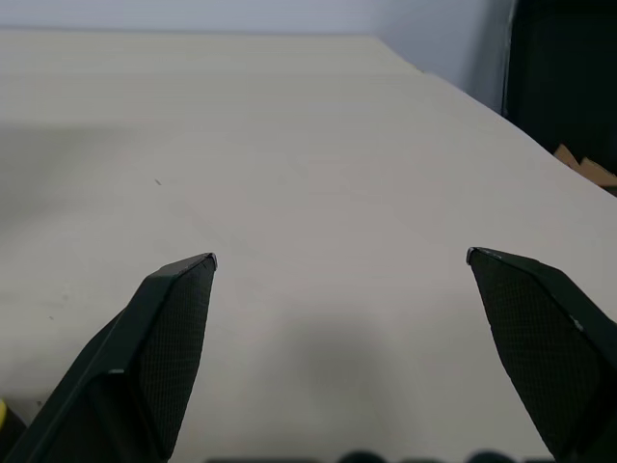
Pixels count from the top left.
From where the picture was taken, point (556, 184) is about 29.6 centimeters away.
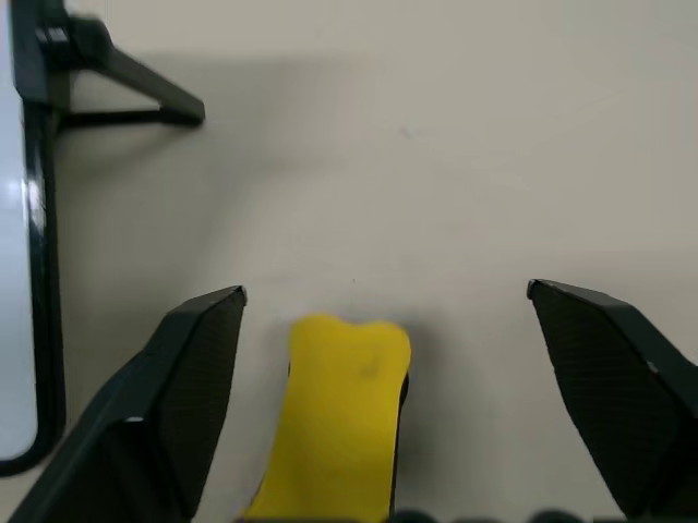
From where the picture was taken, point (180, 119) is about 15.6 centimeters away.
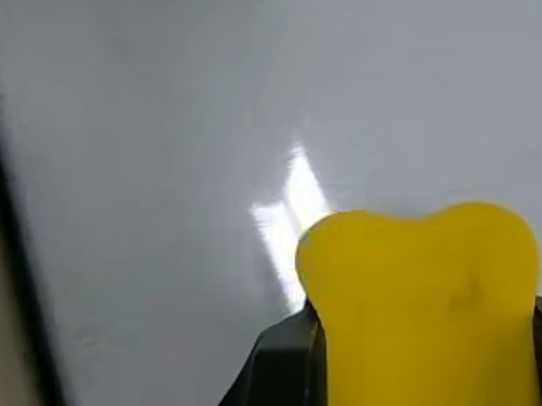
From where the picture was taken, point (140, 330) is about 11.6 centimeters away.
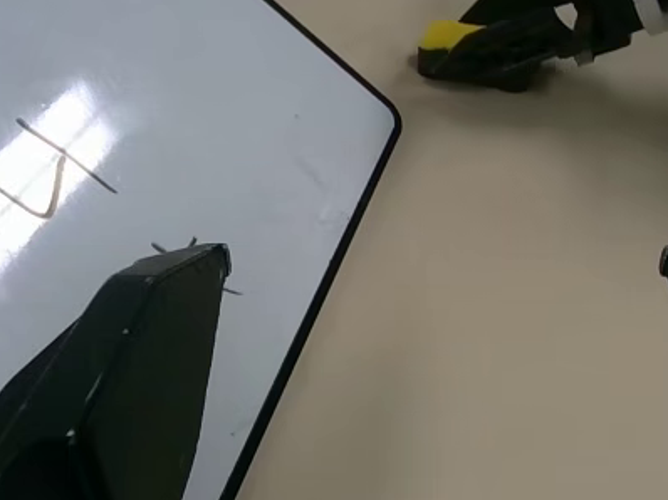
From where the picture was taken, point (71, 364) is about 6.8 centimeters away.
